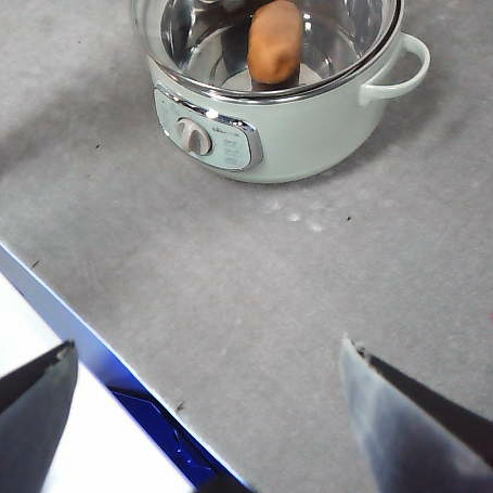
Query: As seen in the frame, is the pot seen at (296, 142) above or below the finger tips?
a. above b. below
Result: a. above
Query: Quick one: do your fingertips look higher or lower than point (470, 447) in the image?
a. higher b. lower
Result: a. higher
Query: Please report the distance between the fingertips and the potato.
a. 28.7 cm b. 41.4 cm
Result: b. 41.4 cm
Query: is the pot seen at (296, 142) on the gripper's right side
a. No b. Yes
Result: b. Yes
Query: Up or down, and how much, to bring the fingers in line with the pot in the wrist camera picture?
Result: 1.1 cm up
